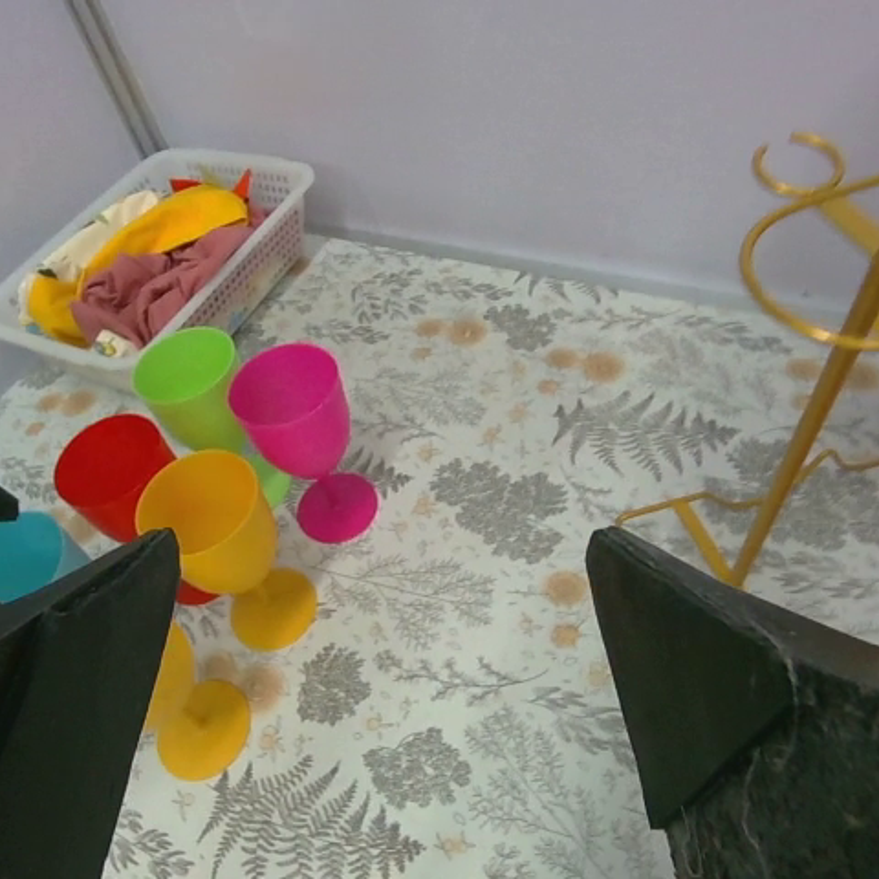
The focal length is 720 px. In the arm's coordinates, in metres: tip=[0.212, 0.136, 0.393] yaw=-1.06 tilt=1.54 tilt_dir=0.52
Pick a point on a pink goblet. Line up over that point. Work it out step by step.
Pink goblet: at (290, 401)
Spot straight below the gripper: (517, 855)
Gap right in the image ≈ -0.141 m
Gap up in the image ≈ 0.309 m
Image right, in the arm's axes = (cos(yaw), sin(yaw)) = (cos(-1.06), sin(-1.06)) = (0.489, -0.872)
Image up, in the arm's axes = (-sin(yaw), cos(yaw)) = (0.872, 0.489)
Move = gap right × image right + gap up × image up = -0.141 × (0.489, -0.872) + 0.309 × (0.872, 0.489) = (0.200, 0.274) m
Goal = tip + move = (0.212, 0.136) + (0.200, 0.274) = (0.412, 0.410) m
Length of the move = √(0.200² + 0.274²) = 0.339 m
Lined up before the move (within 0.02 m)? 0.339 ≥ 0.02, so no
